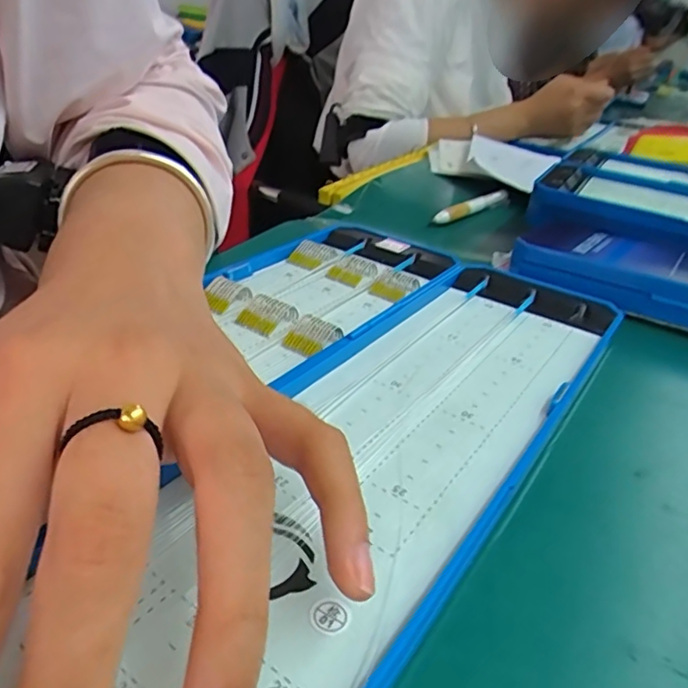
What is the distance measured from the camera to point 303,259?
0.327 m

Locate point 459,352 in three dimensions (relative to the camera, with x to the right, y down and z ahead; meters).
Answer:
(0.051, 0.004, 0.256)

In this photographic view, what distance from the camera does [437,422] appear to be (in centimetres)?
21.2

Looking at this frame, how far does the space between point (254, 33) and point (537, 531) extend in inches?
34.86

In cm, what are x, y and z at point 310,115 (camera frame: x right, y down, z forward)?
(-6.0, -41.2, 104.8)

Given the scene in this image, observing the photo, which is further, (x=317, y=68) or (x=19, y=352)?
(x=317, y=68)

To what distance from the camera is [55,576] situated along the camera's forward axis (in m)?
0.099

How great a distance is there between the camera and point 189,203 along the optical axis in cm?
27.0

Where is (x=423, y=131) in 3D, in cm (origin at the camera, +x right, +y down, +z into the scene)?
(11.1, -29.4, 80.6)

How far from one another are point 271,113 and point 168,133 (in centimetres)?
71.4

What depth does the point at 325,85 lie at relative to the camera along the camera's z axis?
1.095 metres

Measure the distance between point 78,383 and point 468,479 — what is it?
4.63 inches

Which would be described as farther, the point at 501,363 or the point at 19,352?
the point at 501,363

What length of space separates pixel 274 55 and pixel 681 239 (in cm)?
82.1

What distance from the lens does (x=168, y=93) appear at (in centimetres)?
32.8

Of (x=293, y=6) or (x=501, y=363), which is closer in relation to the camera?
(x=501, y=363)

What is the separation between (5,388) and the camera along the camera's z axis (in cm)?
12.6

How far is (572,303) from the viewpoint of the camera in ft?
0.984

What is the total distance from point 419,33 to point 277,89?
0.289 m

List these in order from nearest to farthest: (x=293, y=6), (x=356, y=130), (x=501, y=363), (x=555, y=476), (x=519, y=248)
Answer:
(x=501, y=363)
(x=519, y=248)
(x=555, y=476)
(x=356, y=130)
(x=293, y=6)

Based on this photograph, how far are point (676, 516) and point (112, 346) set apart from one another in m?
0.376

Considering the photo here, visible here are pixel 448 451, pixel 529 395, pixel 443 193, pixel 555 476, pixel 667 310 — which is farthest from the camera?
pixel 443 193

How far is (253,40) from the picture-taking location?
95.6 centimetres
